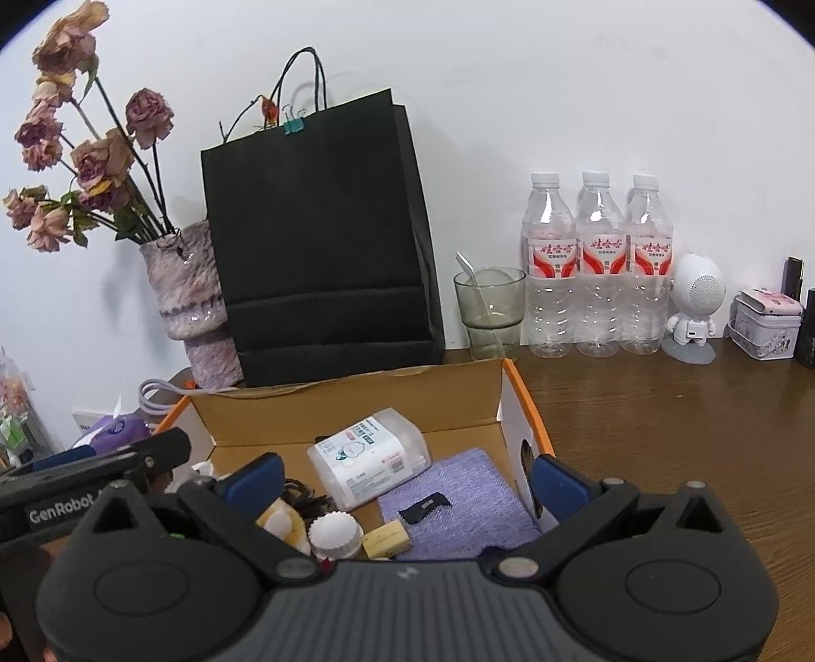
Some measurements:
How much distance lies between the lilac woven cloth at (488, 516) and the white printed label at (366, 456), point to point? Roughly is fine.
0.10 meters
Would you say the white printed label at (366, 456) is wider than 0.094 meters?
no
